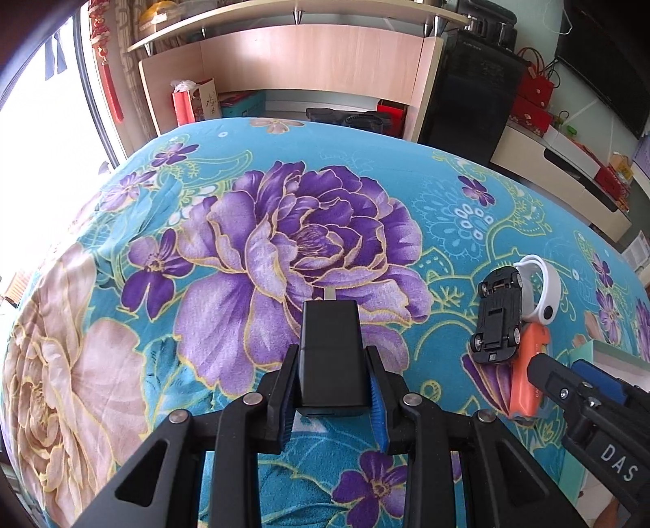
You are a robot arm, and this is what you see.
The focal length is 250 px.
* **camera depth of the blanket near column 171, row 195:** 8 inches
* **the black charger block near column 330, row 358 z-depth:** 4 inches
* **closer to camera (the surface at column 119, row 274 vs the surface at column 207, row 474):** the surface at column 207, row 474
